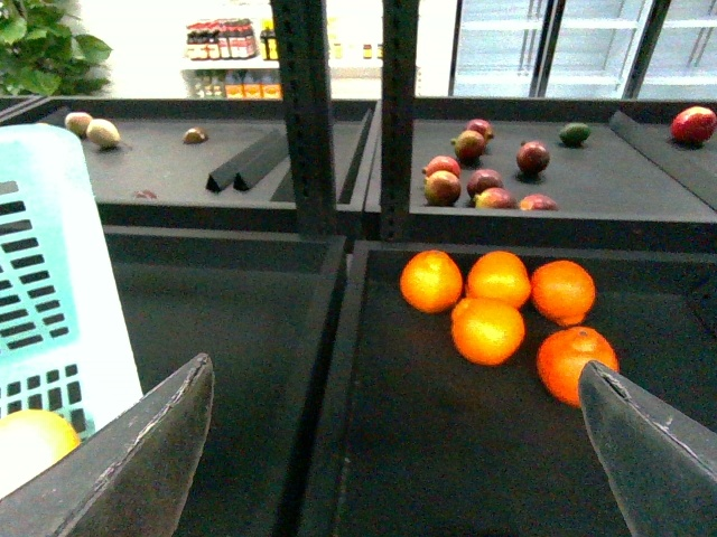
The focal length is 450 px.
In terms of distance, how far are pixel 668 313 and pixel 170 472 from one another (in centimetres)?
78.6

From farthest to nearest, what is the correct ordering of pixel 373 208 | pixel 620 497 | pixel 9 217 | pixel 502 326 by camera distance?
pixel 373 208, pixel 502 326, pixel 9 217, pixel 620 497

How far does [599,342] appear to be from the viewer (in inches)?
20.58

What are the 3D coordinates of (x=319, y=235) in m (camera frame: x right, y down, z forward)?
(-0.065, -0.064, 0.747)

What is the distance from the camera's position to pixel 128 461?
0.225 feet

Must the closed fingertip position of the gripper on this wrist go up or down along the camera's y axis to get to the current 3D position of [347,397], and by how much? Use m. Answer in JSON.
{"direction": "down", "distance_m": 0.120}

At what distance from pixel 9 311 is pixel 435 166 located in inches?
33.09

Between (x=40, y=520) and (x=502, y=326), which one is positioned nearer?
(x=40, y=520)

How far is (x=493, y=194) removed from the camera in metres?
0.87

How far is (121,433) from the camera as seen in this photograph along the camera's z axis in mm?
73

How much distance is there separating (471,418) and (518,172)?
0.72 meters

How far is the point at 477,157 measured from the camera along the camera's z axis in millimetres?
1119

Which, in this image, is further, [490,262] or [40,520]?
[490,262]

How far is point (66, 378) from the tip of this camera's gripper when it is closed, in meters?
0.38

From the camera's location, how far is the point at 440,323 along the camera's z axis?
657mm

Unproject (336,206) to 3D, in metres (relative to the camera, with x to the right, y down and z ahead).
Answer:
(-0.037, -0.113, 0.744)

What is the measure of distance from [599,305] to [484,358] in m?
0.26

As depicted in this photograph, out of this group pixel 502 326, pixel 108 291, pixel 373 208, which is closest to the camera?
pixel 108 291

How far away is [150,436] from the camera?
7.4cm

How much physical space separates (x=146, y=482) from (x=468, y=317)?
1.755ft

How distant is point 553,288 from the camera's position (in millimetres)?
631

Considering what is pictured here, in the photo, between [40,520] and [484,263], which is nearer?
[40,520]

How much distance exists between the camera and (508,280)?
24.94 inches

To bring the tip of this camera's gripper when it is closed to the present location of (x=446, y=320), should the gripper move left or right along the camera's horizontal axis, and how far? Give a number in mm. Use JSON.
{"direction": "right", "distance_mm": 122}

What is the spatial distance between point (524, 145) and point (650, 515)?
1092 millimetres

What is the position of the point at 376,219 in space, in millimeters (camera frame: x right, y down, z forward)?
(32, -97, 796)

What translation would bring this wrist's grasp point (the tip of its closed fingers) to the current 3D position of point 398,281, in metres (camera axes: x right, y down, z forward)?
(0.057, -0.010, 0.641)
